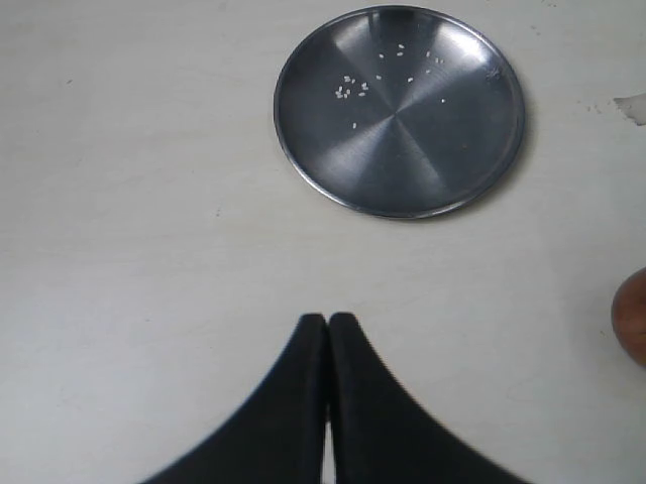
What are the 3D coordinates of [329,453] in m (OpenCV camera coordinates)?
(0.002, 0.048, 0.103)

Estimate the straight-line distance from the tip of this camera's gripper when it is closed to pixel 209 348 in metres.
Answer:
0.246

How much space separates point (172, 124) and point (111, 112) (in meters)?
0.052

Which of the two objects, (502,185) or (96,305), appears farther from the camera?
(502,185)

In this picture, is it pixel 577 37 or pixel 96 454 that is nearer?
pixel 96 454

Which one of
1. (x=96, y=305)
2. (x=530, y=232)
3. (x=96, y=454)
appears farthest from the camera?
(x=530, y=232)

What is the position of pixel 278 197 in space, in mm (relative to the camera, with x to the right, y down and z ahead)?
(-34, -18, 389)

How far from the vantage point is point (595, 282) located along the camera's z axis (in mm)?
365

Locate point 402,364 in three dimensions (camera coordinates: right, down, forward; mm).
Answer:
(56, 100, 342)

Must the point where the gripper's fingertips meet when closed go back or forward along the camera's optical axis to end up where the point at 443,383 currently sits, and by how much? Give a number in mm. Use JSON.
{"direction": "forward", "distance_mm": 218}

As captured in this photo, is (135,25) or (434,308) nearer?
(434,308)

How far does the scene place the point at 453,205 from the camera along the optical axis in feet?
1.241

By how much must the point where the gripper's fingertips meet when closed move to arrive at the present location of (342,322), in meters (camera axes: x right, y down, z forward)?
(0.003, -0.009, -0.009)

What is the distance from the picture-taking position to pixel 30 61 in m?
0.436

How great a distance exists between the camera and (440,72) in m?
0.430

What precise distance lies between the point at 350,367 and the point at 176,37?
1.400 feet

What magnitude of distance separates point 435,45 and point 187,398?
0.346 m

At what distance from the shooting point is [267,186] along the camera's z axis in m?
0.393

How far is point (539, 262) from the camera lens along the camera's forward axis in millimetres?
371

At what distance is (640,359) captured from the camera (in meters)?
0.325

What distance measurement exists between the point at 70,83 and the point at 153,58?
0.072m

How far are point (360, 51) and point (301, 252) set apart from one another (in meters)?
0.190

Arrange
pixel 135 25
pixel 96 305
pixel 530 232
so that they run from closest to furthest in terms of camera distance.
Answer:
pixel 96 305, pixel 530 232, pixel 135 25

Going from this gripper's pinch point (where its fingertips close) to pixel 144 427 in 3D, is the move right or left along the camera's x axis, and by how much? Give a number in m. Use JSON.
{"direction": "left", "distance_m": 0.117}

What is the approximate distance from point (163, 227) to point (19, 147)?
140 millimetres

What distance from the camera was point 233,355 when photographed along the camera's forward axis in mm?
344

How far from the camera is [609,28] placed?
454mm
